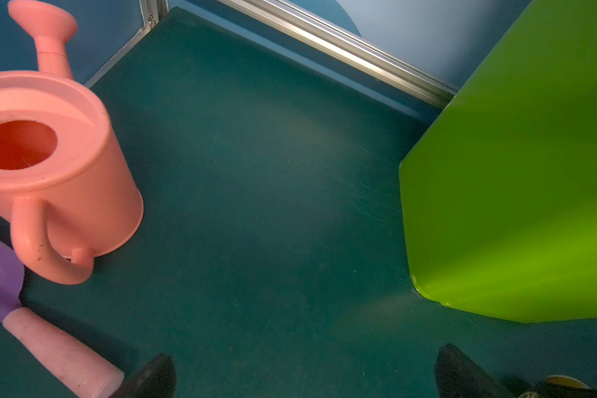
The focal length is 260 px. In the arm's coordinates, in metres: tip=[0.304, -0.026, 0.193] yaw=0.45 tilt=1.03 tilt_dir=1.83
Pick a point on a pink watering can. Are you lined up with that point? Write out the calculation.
Pink watering can: at (27, 145)
Where the gripper would land, going straight down: (239, 373)
Gap right in the picture ≈ -0.176 m
Gap up in the picture ≈ 0.133 m
Picture right, in the arm's axes = (cos(yaw), sin(yaw)) = (cos(0.45), sin(0.45)) = (0.900, 0.435)
Picture up, in the arm's axes = (-sin(yaw), cos(yaw)) = (-0.435, 0.900)
Move = gap right · picture right + gap up · picture up = -0.176 · (0.900, 0.435) + 0.133 · (-0.435, 0.900) = (-0.216, 0.043) m
New position = tip + move = (0.304, -0.026) + (-0.216, 0.043) = (0.088, 0.017) m
Length of the move = √((-0.216)² + 0.043²) = 0.220 m
Lined up (within 0.02 m)? 0.220 ≥ 0.02, so no
